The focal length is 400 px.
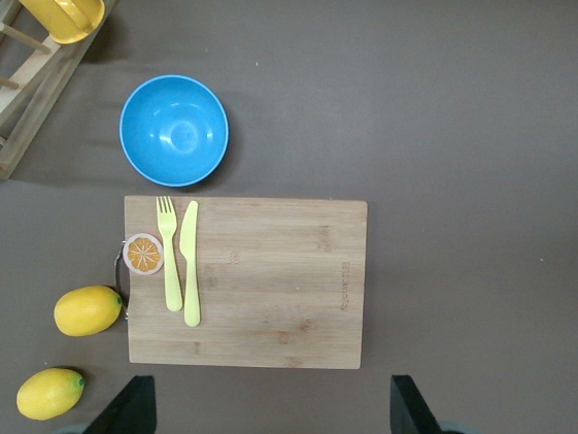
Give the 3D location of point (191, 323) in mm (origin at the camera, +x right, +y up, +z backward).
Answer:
(-135, -147, -551)

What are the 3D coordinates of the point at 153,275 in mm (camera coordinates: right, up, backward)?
(-187, -81, -550)

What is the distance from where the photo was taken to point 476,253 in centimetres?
54.8

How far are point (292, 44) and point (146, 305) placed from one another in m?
0.41

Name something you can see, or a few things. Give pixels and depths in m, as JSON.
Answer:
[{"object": "board", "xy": [266, 281], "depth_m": 0.547}]

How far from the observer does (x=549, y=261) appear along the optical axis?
0.55 meters

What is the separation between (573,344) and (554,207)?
0.661 ft

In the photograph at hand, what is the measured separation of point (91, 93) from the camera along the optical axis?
1.805 ft

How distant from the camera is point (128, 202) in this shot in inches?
21.46

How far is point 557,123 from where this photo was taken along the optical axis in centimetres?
53.3

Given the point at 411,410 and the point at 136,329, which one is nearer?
the point at 411,410

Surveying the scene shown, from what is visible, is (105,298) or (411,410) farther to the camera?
(105,298)

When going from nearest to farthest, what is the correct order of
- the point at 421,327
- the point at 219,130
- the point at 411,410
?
the point at 411,410 < the point at 219,130 < the point at 421,327

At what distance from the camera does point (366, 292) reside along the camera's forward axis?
55.7 cm

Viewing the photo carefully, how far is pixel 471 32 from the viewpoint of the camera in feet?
1.74

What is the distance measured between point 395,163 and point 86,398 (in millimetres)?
560

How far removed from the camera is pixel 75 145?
555mm

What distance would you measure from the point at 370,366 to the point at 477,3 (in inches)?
20.25
